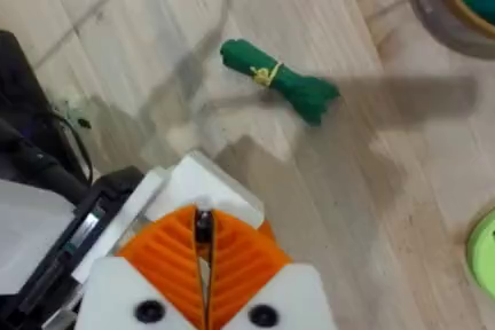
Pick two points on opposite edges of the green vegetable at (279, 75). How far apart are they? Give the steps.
Physical size ≈ 9.6 cm
Endpoints: (228, 40), (326, 107)
Size in pixels = √((326 - 228)² + (107 - 40)²) = 119 px
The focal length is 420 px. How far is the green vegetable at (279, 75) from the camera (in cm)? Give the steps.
Depth = focal length × physical size / size in pixels = 420 × 9.6 / 119 = 33.9 cm
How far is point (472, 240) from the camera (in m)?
0.339
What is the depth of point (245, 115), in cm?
37.1
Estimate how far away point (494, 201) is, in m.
0.339
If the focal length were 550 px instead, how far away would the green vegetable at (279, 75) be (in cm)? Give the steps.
Depth = focal length × physical size / size in pixels = 550 × 9.6 / 119 = 44.4 cm
